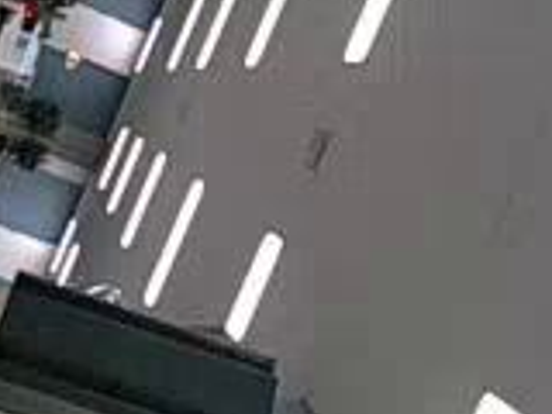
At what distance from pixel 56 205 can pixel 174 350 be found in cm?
1157.6

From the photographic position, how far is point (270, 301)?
439.7 centimetres

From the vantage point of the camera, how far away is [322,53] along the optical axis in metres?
5.186

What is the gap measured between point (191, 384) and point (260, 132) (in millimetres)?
4095

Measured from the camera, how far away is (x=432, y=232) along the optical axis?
3.156m

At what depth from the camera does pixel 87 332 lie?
1.748m

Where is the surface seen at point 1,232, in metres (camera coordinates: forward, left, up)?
(12.530, 4.785, -0.462)

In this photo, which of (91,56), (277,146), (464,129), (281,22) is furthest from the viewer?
(91,56)

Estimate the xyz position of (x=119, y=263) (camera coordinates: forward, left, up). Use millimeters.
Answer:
(8349, 1791, -644)

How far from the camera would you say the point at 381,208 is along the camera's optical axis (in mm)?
3627

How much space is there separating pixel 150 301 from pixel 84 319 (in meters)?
5.048

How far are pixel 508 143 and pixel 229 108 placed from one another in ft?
13.705

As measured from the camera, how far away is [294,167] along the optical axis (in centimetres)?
486.8

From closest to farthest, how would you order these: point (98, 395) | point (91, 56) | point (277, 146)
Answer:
point (98, 395), point (277, 146), point (91, 56)

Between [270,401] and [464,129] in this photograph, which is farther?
[464,129]

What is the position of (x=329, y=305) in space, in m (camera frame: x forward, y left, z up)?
(3.711, -0.239, -0.469)

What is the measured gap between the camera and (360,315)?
11.182 ft

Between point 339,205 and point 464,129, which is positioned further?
point 339,205

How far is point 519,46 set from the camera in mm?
3100

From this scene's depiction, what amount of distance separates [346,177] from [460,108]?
92.6 cm

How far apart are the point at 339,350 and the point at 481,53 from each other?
1.436 meters

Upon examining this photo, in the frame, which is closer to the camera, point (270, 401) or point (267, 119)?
point (270, 401)

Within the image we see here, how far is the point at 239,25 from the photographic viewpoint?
764.4 cm
